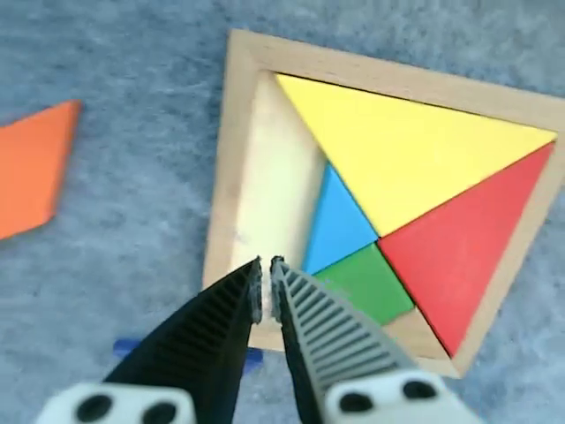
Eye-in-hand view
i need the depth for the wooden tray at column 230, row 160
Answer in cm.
That's 14.6 centimetres.
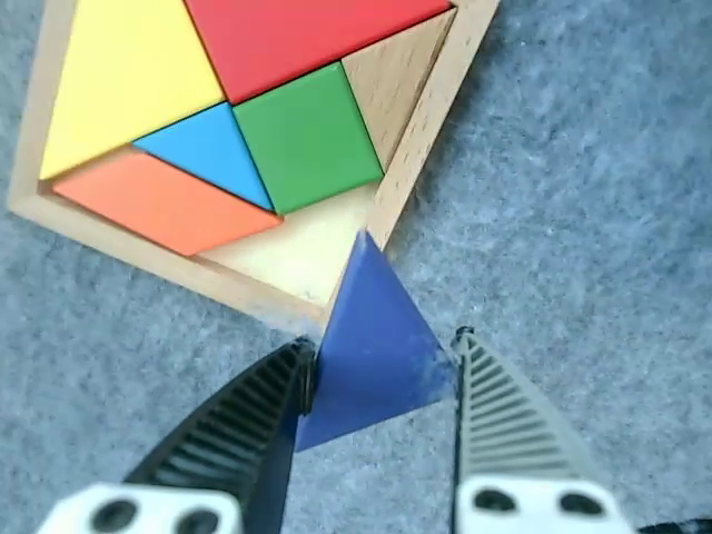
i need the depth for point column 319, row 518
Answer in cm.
That's 20.8 centimetres.
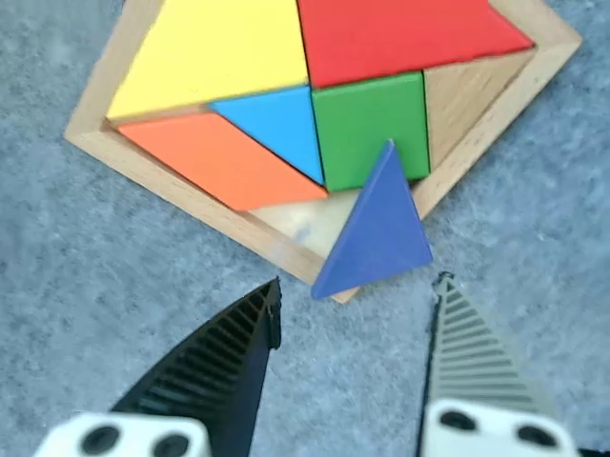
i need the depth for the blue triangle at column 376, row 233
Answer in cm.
That's 15.0 centimetres.
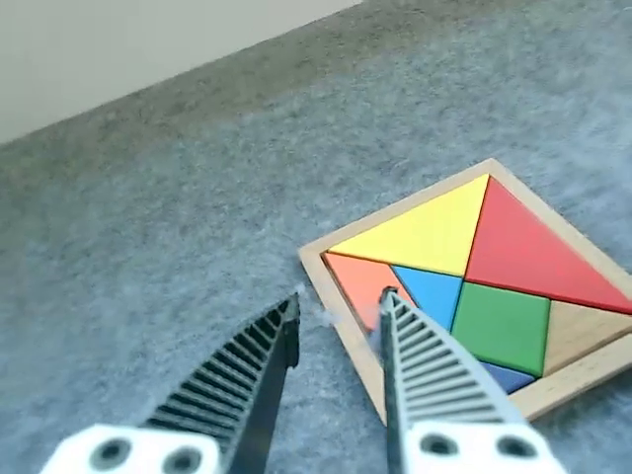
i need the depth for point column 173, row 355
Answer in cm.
That's 22.9 centimetres.
